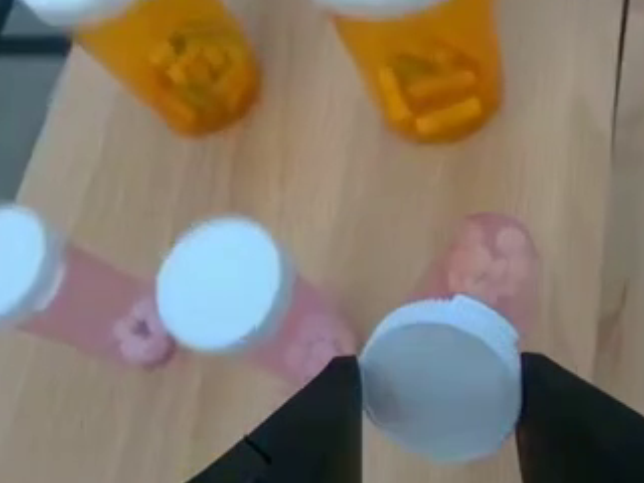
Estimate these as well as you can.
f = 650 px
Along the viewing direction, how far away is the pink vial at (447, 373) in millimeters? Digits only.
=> 95
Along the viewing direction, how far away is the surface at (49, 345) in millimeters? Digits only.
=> 209
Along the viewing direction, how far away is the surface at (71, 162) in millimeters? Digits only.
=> 234
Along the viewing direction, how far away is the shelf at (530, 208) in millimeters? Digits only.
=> 175
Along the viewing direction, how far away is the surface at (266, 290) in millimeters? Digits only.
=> 124
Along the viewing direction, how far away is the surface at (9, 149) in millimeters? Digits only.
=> 1654
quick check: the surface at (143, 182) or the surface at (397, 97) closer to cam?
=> surface at (397, 97)
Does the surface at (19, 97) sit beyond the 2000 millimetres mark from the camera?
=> no
